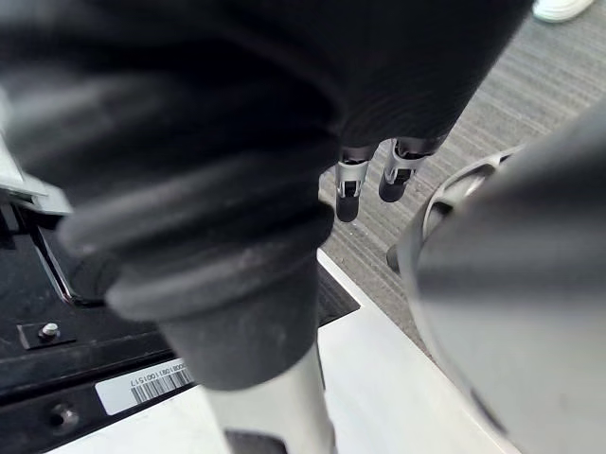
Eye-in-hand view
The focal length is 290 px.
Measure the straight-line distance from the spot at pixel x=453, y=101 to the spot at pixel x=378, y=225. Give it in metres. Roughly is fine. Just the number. 0.61
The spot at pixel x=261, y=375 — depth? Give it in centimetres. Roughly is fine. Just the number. 7
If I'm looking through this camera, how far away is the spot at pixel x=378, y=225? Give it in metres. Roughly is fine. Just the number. 0.66
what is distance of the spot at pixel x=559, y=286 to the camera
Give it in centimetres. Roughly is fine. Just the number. 11
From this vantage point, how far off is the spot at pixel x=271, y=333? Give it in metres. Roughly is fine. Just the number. 0.06
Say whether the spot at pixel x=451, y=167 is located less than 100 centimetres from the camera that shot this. Yes.
